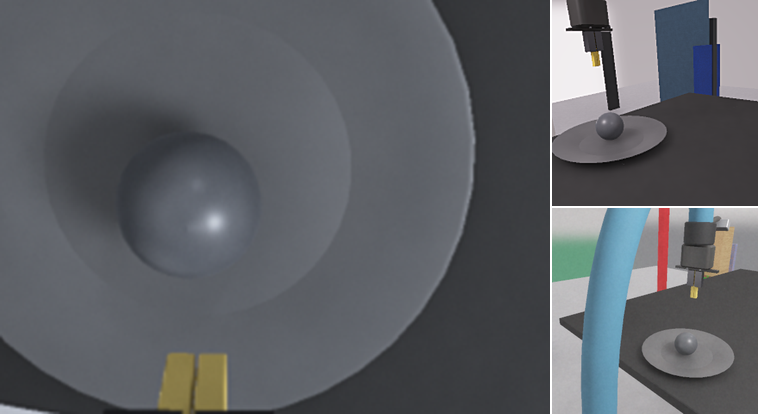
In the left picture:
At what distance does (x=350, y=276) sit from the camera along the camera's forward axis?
1.196 feet

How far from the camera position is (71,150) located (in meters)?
0.345

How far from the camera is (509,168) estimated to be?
36.1cm

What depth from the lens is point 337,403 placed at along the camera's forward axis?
1.304 ft

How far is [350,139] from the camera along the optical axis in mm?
349
